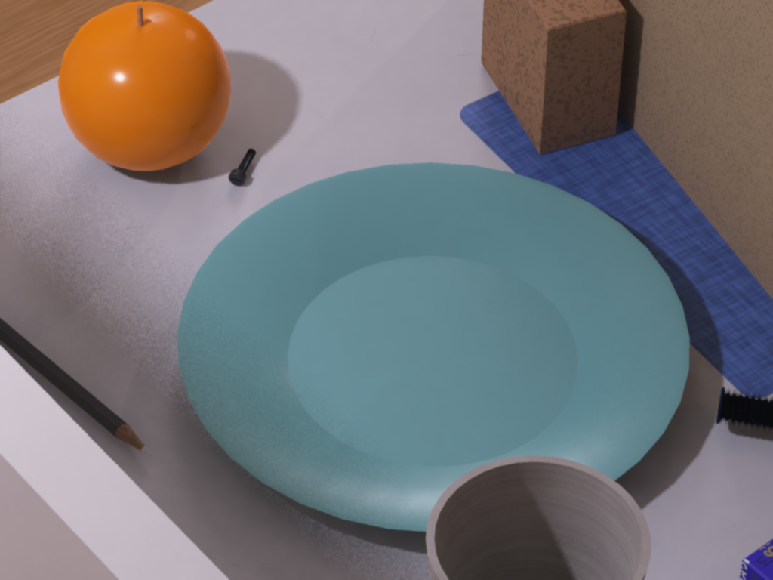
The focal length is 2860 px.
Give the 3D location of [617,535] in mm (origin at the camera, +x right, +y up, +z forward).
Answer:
(82, -87, 1020)

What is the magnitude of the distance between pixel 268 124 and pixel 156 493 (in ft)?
0.74

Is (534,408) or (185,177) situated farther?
(185,177)

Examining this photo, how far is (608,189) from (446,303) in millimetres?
106

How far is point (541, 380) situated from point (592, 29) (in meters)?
0.16

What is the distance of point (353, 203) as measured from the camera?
1241mm

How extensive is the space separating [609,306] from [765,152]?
92 millimetres

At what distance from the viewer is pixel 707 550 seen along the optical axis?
44.20 inches

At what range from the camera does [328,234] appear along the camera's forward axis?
123.1 cm

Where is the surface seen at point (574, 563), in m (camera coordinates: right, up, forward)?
(0.069, -0.100, 1.045)

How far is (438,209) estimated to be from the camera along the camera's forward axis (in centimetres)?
124.1

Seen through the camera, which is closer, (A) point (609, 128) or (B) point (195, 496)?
(B) point (195, 496)

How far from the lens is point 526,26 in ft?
4.12

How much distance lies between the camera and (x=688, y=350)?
3.857 ft

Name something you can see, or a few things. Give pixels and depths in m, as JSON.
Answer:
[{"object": "bolt", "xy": [239, 173], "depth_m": 1.263}, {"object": "box", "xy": [556, 66], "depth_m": 1.249}]

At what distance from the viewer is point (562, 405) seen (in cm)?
117.0

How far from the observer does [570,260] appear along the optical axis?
4.006 ft
